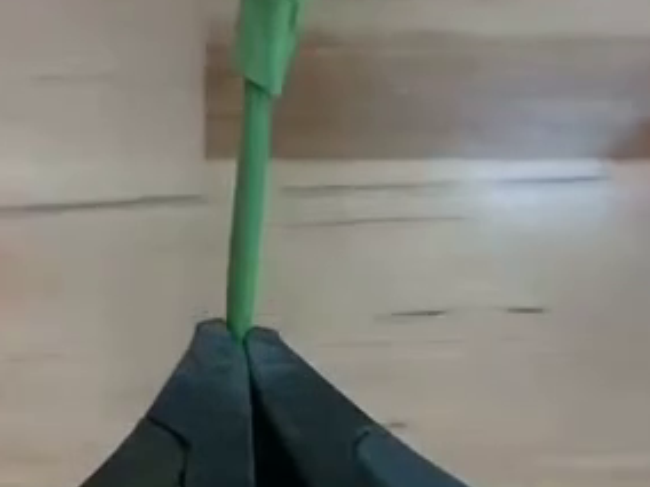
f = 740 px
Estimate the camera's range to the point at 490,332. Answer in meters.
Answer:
0.125
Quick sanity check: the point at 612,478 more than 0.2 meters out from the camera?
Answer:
no
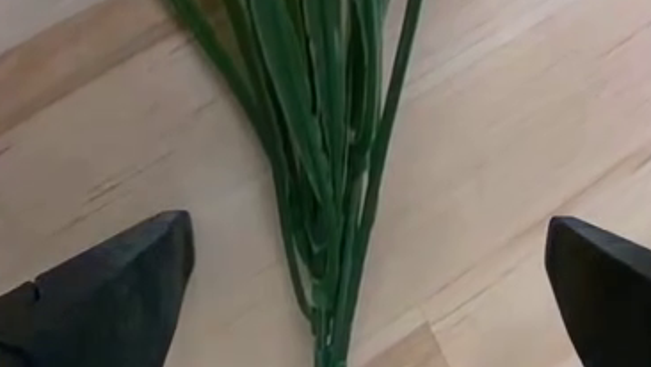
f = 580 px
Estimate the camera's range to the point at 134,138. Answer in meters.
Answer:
0.099
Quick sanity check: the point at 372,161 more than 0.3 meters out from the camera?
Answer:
no
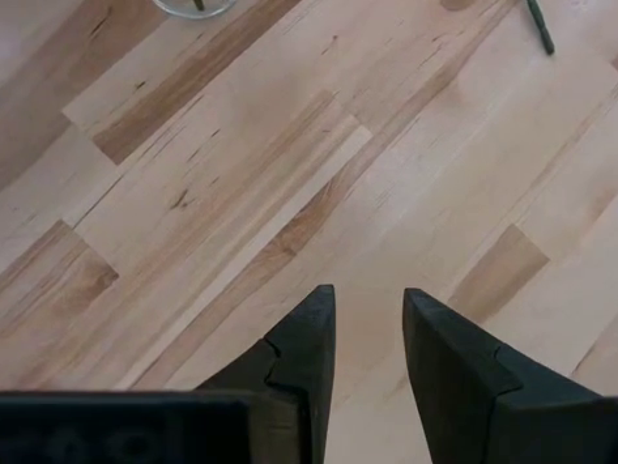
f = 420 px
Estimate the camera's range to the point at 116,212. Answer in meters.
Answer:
0.234
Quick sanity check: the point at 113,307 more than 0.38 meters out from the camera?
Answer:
no
